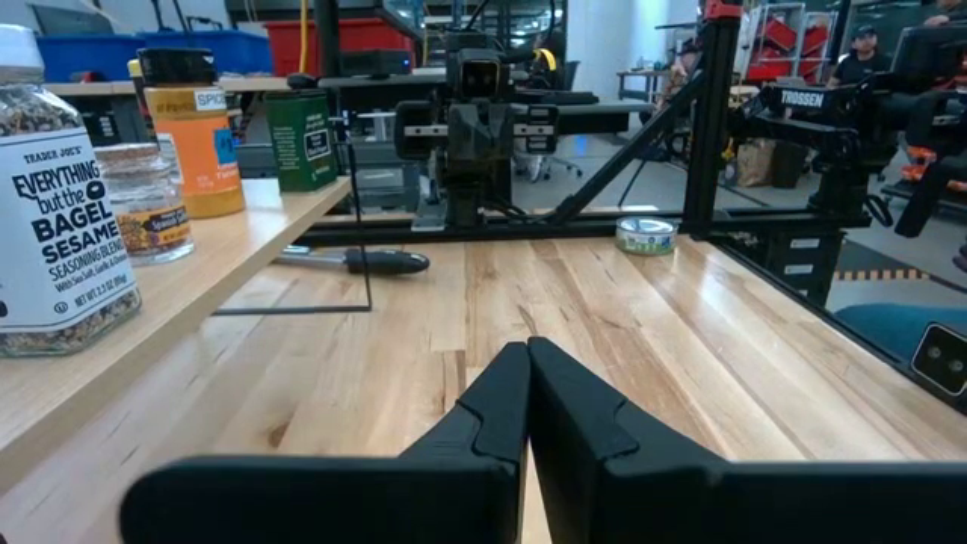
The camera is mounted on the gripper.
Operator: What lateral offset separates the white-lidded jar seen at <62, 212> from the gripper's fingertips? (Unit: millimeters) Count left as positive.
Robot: 157
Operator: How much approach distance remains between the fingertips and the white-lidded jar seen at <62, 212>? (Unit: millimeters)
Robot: 68
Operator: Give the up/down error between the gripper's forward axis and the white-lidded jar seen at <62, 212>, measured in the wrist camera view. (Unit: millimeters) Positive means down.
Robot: -19
